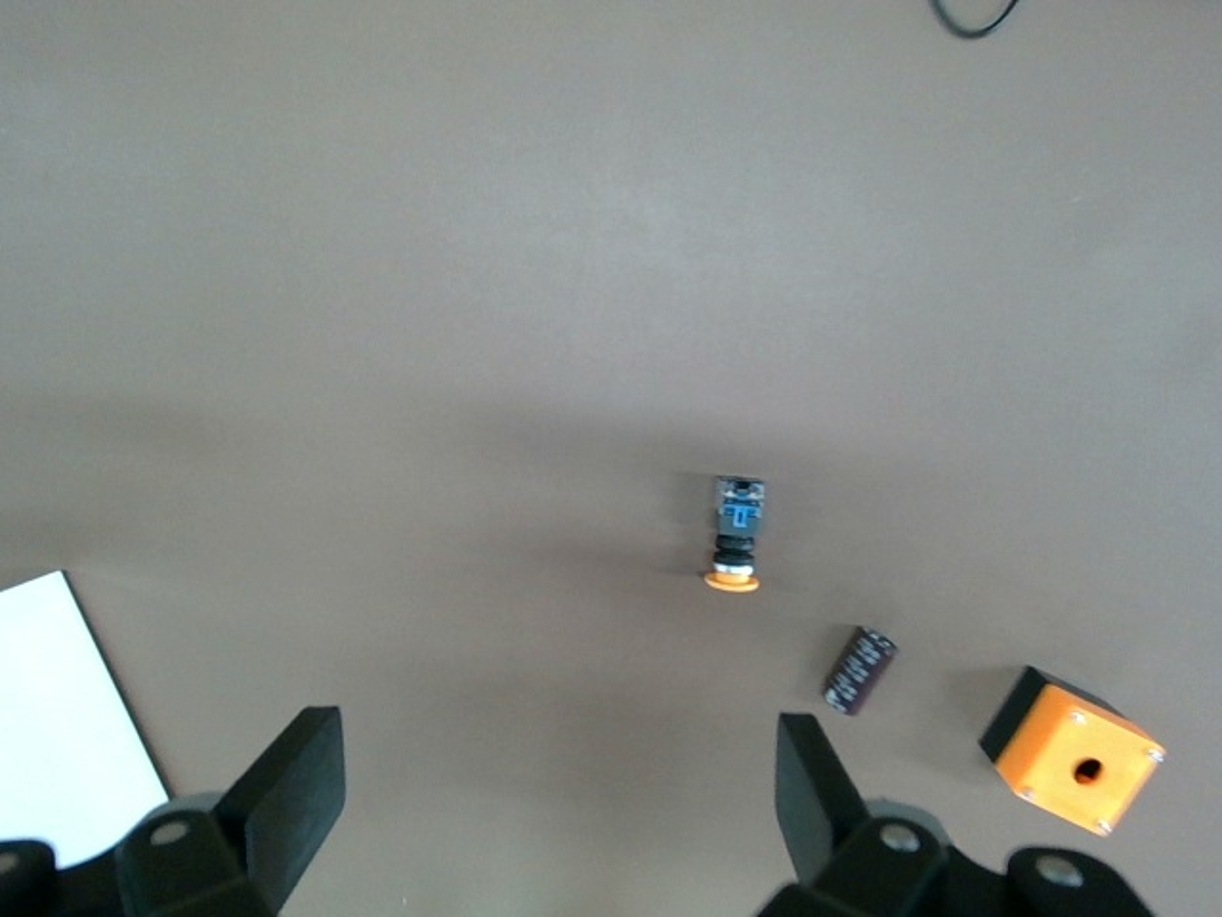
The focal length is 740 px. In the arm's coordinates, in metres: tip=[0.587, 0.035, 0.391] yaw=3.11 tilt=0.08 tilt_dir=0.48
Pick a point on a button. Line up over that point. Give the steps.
Button: pixel (737, 532)
Spot straight below the gripper: (632, 460)
Gap right in the image ≈ 0.076 m
Gap up in the image ≈ -0.047 m
Image right, in the arm's axes = (cos(yaw), sin(yaw)) = (cos(3.11), sin(3.11)) = (-1.000, 0.032)
Image up, in the arm's axes = (-sin(yaw), cos(yaw)) = (-0.032, -1.000)
Move = gap right × image right + gap up × image up = 0.076 × (-1.000, 0.032) + (-0.047) × (-0.032, -1.000) = (-0.074, 0.049) m
New position = tip + move = (0.587, 0.035) + (-0.074, 0.049) = (0.513, 0.084) m
Distance to move = √((-0.074)² + 0.049²) = 0.089 m
Lined up to begin with (within 0.02 m)? 0.089 ≥ 0.02, so no
